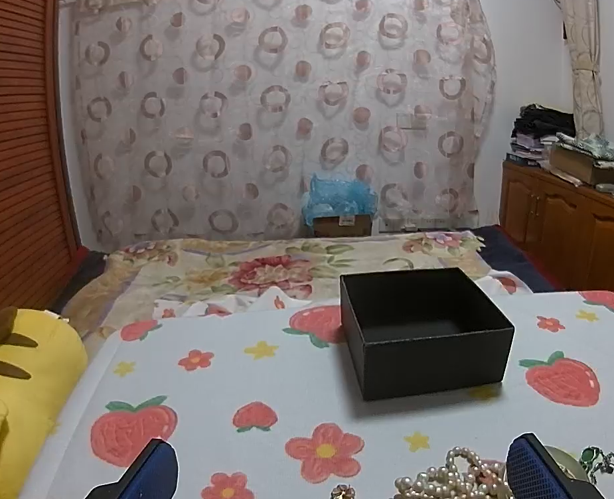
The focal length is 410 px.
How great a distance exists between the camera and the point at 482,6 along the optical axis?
1.891 m

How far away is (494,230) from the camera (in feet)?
5.010

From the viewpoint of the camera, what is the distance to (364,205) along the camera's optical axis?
2143 millimetres

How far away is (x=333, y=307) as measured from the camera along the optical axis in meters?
0.461

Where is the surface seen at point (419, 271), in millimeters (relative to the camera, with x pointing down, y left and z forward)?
(21, -116, 410)

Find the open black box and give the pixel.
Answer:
[425, 331]

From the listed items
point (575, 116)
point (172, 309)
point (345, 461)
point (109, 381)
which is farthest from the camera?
point (575, 116)

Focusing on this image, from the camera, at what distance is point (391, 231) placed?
2269 millimetres

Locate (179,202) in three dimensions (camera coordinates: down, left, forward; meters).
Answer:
(-0.273, 0.698, 2.174)

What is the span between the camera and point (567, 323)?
396 millimetres

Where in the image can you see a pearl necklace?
[435, 487]

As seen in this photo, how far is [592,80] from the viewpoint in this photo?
1.675 m

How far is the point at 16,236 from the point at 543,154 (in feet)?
7.485

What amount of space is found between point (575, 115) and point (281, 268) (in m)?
1.822

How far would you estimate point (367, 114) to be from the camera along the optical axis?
2.111 m

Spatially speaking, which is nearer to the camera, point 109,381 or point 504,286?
point 109,381

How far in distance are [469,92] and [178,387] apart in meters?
2.215

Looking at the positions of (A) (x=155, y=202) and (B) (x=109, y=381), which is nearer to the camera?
(B) (x=109, y=381)

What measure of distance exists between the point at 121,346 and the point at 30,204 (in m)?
0.860
